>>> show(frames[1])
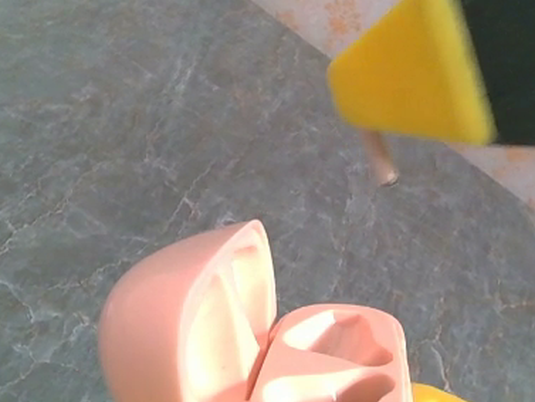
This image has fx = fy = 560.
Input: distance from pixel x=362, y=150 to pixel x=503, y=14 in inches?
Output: roughly 18.2 inches
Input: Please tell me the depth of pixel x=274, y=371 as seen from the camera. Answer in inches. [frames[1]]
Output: 2.8 inches from the camera.
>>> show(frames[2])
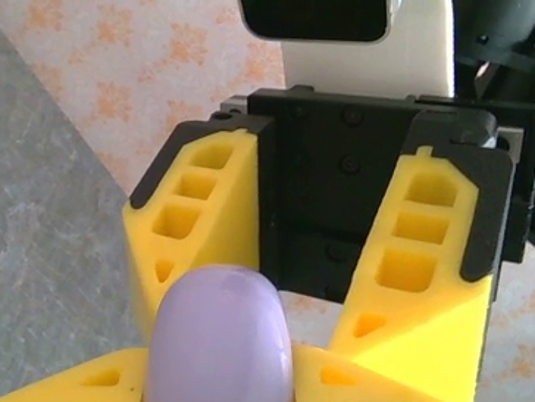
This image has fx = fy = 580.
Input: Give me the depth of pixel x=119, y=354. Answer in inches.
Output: That's 3.3 inches.
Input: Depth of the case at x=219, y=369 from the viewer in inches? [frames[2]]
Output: Roughly 2.8 inches from the viewpoint.
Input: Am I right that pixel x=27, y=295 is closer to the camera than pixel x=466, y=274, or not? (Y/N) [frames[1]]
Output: Y.
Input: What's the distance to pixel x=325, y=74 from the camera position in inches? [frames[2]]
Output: About 7.2 inches.
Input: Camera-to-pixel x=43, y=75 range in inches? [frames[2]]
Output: Roughly 28.1 inches.
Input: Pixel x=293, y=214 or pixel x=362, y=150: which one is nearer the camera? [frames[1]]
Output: Pixel x=293, y=214, I think.
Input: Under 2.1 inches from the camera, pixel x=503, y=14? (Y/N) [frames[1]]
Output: N.
